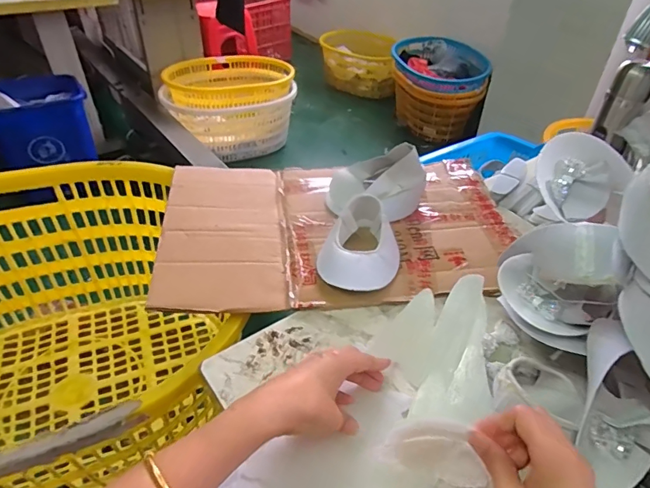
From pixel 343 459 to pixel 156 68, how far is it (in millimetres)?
2393

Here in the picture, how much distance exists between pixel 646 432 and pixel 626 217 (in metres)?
0.197

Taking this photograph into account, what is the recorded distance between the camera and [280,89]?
7.584 ft

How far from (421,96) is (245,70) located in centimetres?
96.1

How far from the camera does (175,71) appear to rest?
2318 millimetres

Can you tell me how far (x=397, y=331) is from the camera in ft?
1.634

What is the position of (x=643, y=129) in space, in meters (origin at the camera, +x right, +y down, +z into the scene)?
(0.489, -0.176, 0.654)

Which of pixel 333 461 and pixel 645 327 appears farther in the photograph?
pixel 333 461

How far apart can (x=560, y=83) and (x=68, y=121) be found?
7.072ft

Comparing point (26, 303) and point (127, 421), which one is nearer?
point (127, 421)

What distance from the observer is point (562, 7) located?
1873 mm

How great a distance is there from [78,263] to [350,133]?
6.576 feet

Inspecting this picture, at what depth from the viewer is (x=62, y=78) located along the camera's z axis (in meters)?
2.076

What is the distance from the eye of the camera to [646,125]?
0.649 m

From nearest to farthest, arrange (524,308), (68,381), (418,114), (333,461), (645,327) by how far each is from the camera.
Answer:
1. (645,327)
2. (333,461)
3. (524,308)
4. (68,381)
5. (418,114)

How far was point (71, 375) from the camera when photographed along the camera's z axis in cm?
81.6

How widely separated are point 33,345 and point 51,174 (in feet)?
1.047

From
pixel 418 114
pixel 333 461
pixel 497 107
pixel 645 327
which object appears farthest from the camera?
pixel 418 114

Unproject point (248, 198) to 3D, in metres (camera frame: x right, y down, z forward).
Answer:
(-0.119, -0.072, 0.723)

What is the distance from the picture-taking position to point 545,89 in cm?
207.1

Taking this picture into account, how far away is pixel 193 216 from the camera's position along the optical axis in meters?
0.658

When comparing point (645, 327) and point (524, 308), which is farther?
point (524, 308)

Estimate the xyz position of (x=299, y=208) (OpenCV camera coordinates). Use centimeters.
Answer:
(-3.8, -5.5, 71.7)
